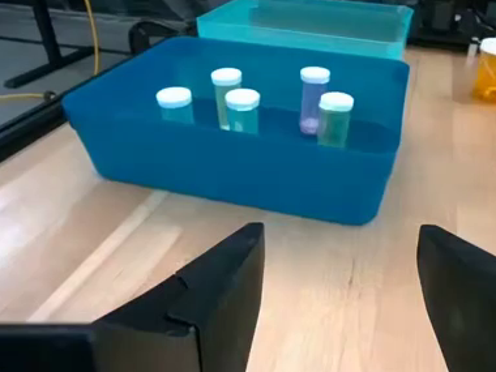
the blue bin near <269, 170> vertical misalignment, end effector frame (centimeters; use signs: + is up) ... -5
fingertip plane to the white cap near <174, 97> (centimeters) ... 24
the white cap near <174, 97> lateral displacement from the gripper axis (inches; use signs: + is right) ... -5
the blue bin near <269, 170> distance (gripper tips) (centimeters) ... 19
